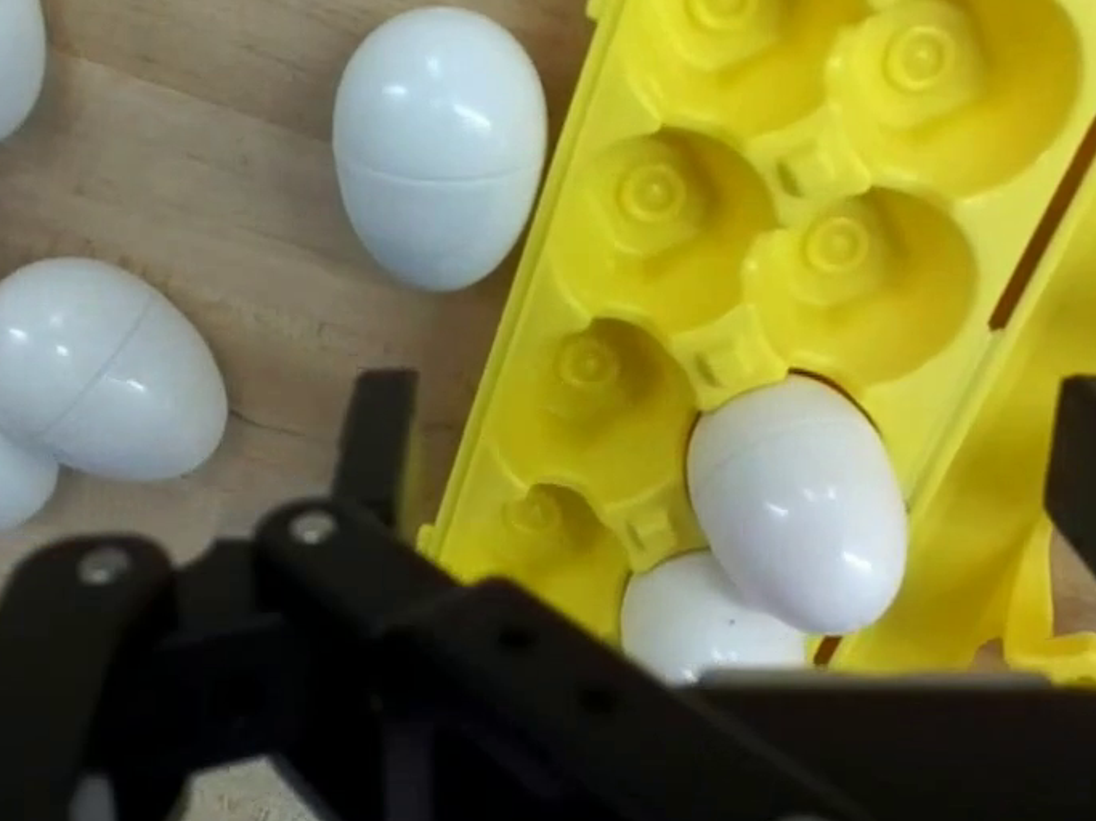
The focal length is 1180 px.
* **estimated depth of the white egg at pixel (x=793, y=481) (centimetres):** 25.2
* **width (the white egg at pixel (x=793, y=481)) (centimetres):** 4.3
